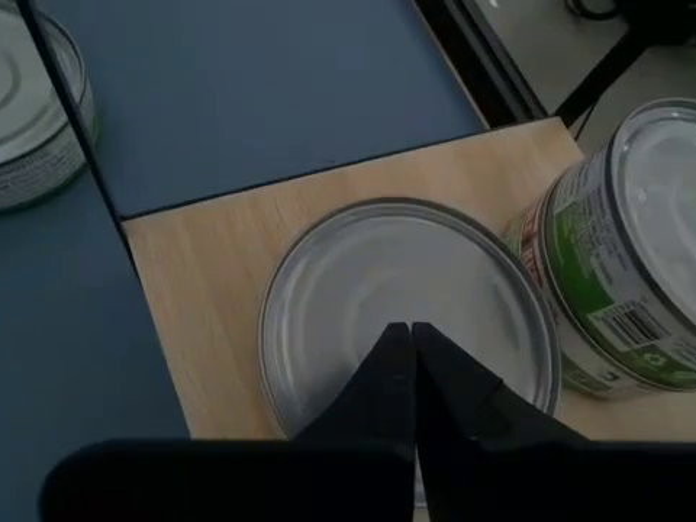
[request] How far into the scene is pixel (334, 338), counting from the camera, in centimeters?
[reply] 12.4 cm
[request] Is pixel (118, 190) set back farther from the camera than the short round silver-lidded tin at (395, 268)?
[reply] Yes
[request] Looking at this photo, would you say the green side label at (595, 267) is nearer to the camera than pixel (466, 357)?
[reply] No
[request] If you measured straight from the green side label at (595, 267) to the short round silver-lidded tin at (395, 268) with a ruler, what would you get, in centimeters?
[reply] 5.5 cm
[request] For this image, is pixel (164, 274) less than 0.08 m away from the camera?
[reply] No
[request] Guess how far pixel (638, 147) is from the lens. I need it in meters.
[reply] 0.131 m
